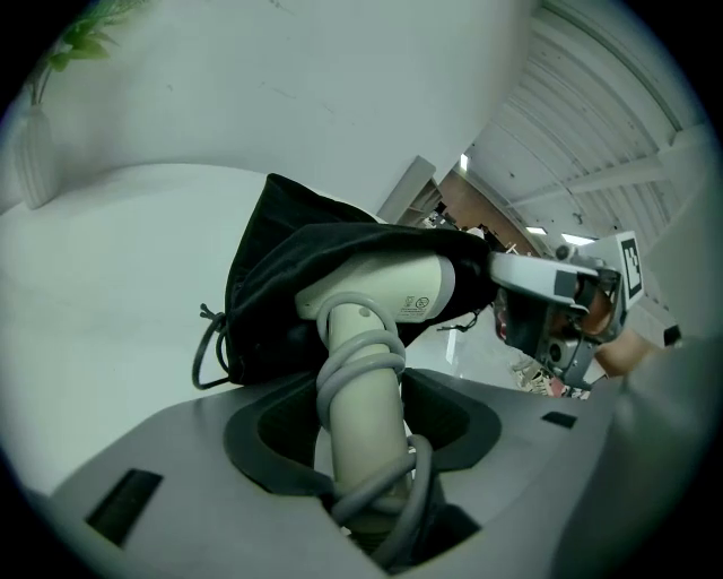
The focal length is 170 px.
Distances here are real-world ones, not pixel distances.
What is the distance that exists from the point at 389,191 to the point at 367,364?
41.77 inches

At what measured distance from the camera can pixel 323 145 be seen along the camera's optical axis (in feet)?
1.31

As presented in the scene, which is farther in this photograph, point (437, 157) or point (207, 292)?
point (437, 157)

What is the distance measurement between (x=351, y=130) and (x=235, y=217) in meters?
0.48

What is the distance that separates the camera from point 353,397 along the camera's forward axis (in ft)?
0.22

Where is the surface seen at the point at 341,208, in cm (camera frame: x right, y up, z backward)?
(-3.9, 15.9, -32.5)

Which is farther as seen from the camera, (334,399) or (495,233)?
(495,233)

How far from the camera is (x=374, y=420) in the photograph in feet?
0.20

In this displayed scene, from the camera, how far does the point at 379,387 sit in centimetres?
7.1

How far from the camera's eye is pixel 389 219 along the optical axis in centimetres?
102.4

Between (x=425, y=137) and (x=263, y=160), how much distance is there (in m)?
0.84

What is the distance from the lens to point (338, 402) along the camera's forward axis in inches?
2.72

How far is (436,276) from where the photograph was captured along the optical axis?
102 millimetres

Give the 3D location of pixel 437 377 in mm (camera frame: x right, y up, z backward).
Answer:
(39, -46, -77)

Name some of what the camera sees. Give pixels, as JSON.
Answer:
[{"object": "cream hair dryer", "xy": [379, 300]}, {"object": "grey cord", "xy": [359, 372]}]

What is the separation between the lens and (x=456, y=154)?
48.83 inches

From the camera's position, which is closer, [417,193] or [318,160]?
[318,160]

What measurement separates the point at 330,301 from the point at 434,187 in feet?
4.24
